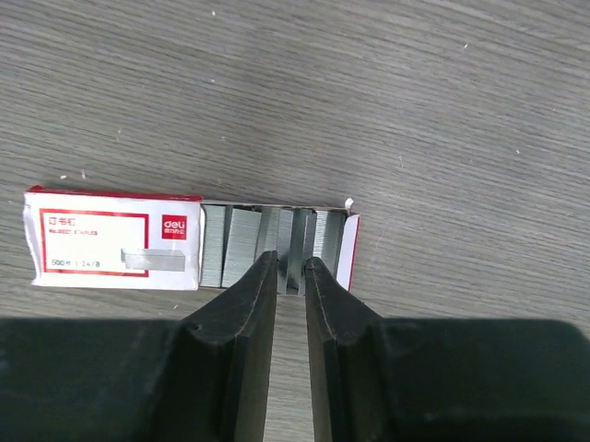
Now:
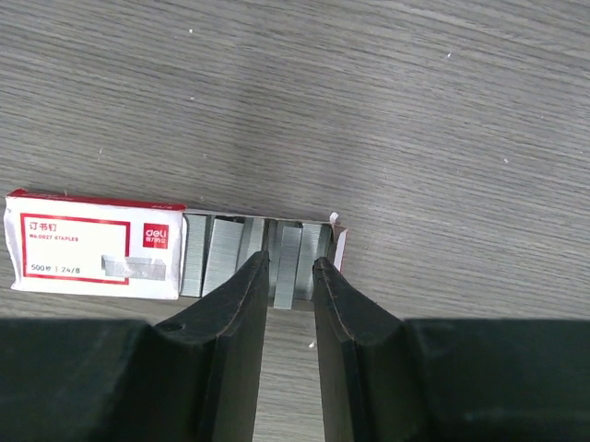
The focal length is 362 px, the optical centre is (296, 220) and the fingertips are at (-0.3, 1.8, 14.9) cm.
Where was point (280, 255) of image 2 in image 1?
[296, 243]
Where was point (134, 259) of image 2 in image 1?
[153, 251]
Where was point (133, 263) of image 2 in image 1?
[152, 255]
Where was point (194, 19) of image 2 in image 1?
[218, 2]
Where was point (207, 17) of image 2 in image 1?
[230, 0]
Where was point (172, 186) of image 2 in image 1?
[190, 168]
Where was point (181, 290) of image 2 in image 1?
[200, 281]
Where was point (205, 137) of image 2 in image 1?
[224, 120]
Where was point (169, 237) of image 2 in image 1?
[187, 228]
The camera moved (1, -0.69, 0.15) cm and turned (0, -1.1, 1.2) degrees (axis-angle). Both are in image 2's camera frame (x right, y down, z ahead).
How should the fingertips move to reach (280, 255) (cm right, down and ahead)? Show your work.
Match in image 1: (296, 243)
Lens distortion: small
With the camera's turn undone = (296, 243) rotated by (0, 1.1, -1.2) degrees = (303, 243)
Shift in x = 303 - 280 = 23 px
Pixels from centre = 303 - 296 = 7 px
Depth = (focal length * move right - pixels from centre * move ahead) / shift = (362 * 1 - 7 * 0.15) / 23 = (362 - 1.05) / 23 = 360.95 / 23 = 15.7 cm
Right of the camera = (x - centre x) * depth / focal length = (280 - 296) * 15.7 / 362 = -0.7 cm
Down from the camera = (y - centre y) * depth / focal length = (255 - 220) * 15.7 / 362 = 1.5 cm
From the fingertips = (right, down, depth) - fingertips = (-0.7, 1.5, 15.7) - (-0.3, 1.8, 14.9) = (-0.4, -0.3, 0.8) cm
Would closing now pinch that exact spot? maybe
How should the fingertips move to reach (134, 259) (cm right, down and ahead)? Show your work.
Match in image 1: (153, 251)
Lens distortion: small
With the camera's turn undone = (153, 251) rotated by (0, 1.1, -1.2) degrees = (162, 254)
Shift in x = 162 - 134 = 28 px
Pixels from centre = 162 - 296 = -134 px
Depth = (focal length * move right - pixels from centre * move ahead) / shift = (362 * 1 - (-134) * 0.15) / 28 = (362 - (-20.1)) / 28 = 382.1 / 28 = 13.6 cm
Right of the camera = (x - centre x) * depth / focal length = (134 - 296) * 13.6 / 362 = -6.1 cm
Down from the camera = (y - centre y) * depth / focal length = (259 - 220) * 13.6 / 362 = 1.5 cm
From the fingertips = (right, down, depth) - fingertips = (-6.1, 1.5, 13.6) - (-0.3, 1.8, 14.9) = (-5.8, -0.3, -1.3) cm
Would closing now pinch that exact spot? no
